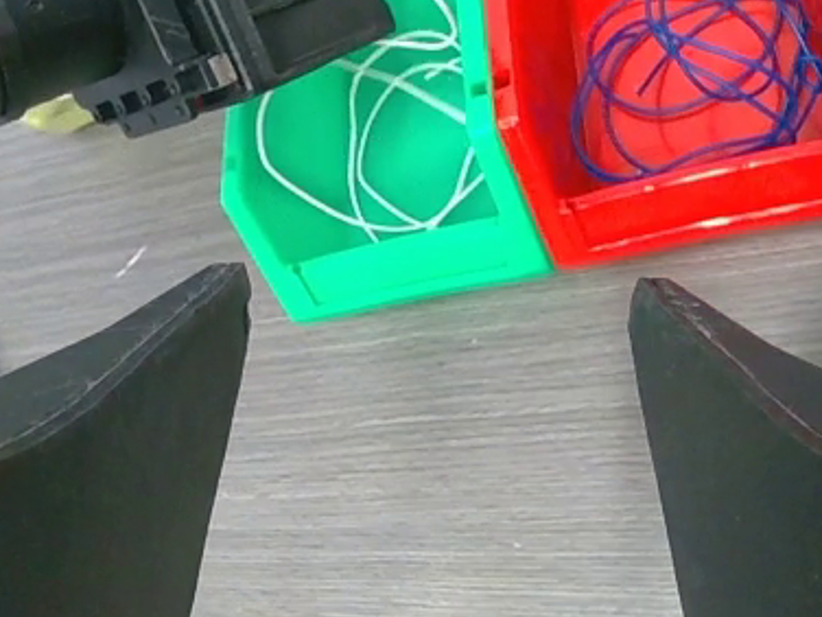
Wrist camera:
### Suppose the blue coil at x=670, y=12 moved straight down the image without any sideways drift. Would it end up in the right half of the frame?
Yes.

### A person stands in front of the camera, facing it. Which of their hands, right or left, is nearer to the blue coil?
Left.

